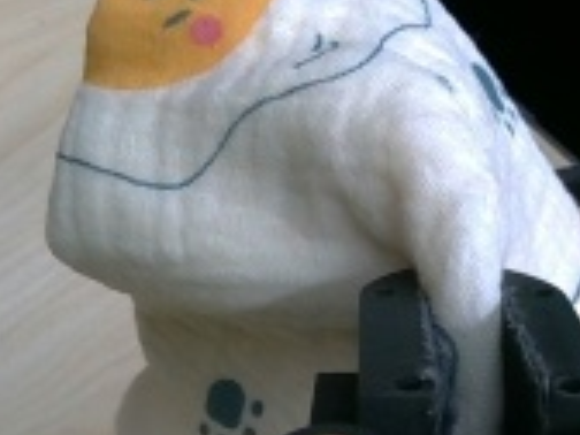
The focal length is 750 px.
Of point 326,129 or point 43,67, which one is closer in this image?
point 326,129

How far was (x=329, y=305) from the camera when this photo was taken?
110mm

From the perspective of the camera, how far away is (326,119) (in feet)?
0.33

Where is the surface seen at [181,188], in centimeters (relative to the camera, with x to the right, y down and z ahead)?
(-1.5, -0.4, 11.0)

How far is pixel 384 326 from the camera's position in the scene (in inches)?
3.46

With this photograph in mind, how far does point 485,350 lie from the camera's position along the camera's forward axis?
3.46 inches

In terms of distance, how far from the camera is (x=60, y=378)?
25.4 centimetres

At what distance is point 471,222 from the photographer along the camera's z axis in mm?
91

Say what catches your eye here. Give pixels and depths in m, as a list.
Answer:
- cloth (298,167): 0.102 m

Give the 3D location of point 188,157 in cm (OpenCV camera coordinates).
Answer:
(-1.4, -0.8, 11.0)

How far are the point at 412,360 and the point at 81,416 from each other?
19.2 cm

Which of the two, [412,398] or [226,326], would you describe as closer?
[412,398]

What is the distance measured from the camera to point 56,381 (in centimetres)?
25.3

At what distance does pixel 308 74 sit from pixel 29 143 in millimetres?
225

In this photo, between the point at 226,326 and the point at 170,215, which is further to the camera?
the point at 226,326

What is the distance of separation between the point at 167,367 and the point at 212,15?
0.07 metres

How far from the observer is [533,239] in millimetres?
106
